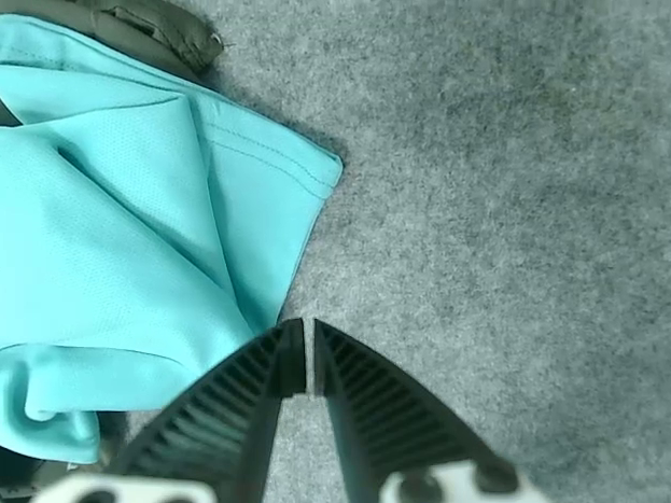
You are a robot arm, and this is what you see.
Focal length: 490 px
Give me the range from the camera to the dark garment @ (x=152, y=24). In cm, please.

The depth is 16.2 cm.

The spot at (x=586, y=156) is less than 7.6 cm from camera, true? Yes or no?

No

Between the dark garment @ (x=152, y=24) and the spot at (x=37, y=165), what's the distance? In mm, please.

It comes to 59 mm.

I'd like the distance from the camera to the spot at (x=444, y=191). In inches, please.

Roughly 7.1 in from the viewpoint.

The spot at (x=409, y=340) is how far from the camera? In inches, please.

Somewhere near 7.8 in.

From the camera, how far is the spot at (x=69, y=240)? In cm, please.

The depth is 15.5 cm.

